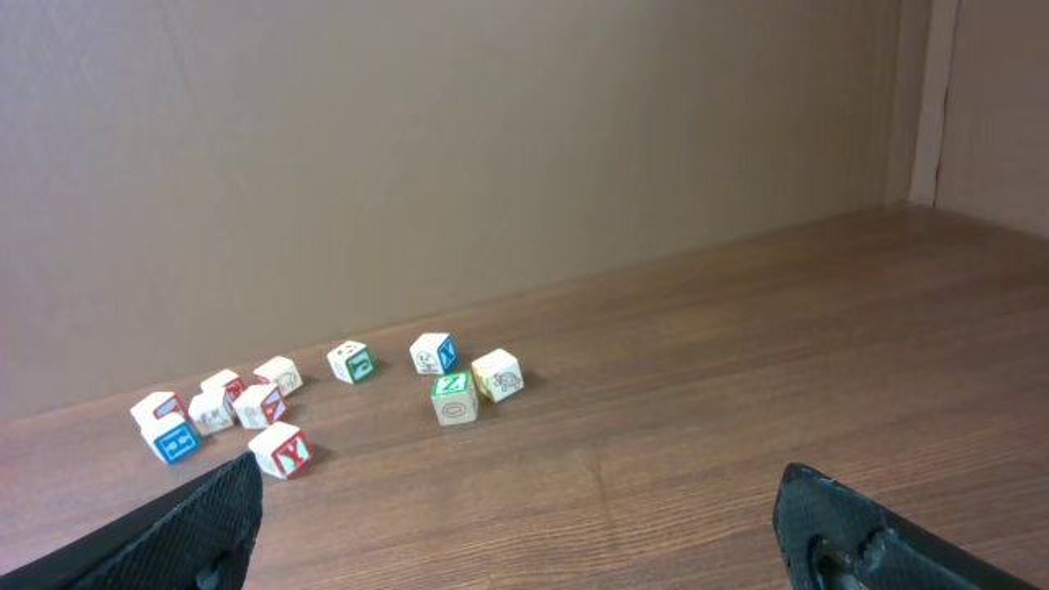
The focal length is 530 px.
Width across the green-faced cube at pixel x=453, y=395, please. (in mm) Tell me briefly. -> The green-faced cube at pixel x=453, y=395 measures 36 millimeters across.
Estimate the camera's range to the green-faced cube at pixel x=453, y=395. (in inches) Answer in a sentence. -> The estimated depth of the green-faced cube at pixel x=453, y=395 from the camera is 16.7 inches.
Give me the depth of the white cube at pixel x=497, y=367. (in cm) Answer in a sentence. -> The estimated depth of the white cube at pixel x=497, y=367 from the camera is 44.5 centimeters.
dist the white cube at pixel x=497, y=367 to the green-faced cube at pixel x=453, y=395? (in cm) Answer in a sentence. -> The distance separating the white cube at pixel x=497, y=367 and the green-faced cube at pixel x=453, y=395 is roughly 4.5 centimeters.
